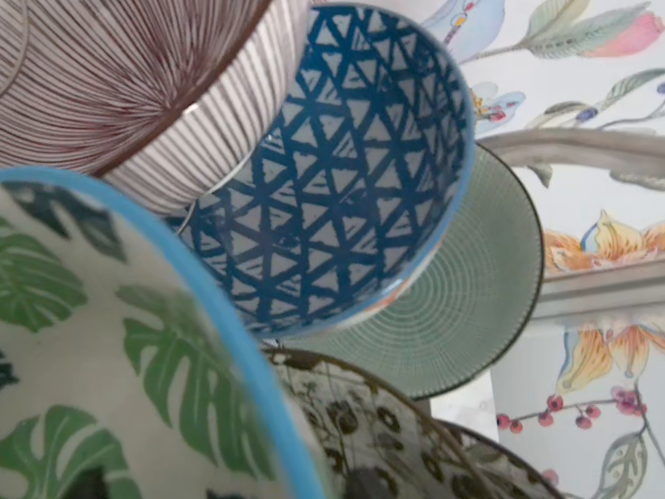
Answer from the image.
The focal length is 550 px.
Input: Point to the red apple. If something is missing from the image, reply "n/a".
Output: n/a
Input: Where in the image do you see the green leaf bowl, and how far from the camera (in m)? If something is missing from the image, reply "n/a".
Output: (3, 385), 0.11 meters
Input: How far do you reckon the point at (500, 119) is from the point at (406, 318) (m)? A rough figure will do.
Output: 0.27
Input: Locate a striped bowl and estimate the distance from the camera (m). If something is missing from the image, reply "n/a".
Output: (137, 7), 0.16 meters
